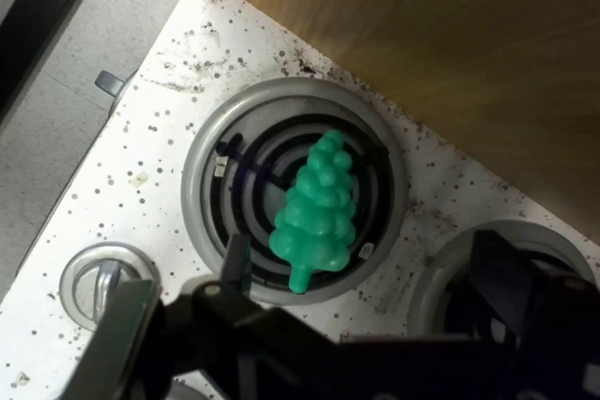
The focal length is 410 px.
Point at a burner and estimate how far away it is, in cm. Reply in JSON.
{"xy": [258, 134], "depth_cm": 23.6}
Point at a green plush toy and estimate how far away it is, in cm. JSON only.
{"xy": [312, 235], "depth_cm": 20.4}
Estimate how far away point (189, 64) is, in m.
0.23
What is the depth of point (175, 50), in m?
0.23
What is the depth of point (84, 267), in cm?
23.2
